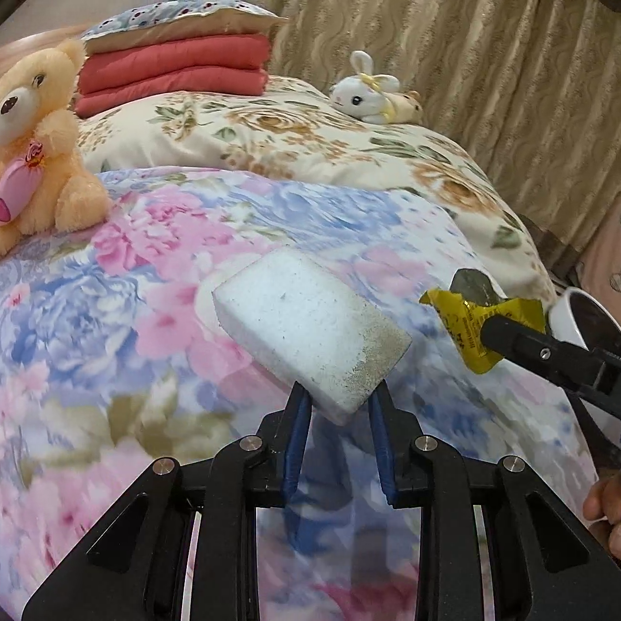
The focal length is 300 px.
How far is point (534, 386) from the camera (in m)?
0.195
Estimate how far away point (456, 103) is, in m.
1.057
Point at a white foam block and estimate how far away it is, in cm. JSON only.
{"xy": [299, 320], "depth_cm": 11.6}
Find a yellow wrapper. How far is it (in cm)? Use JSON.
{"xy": [464, 317], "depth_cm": 14.7}
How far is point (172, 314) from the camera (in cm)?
16.7
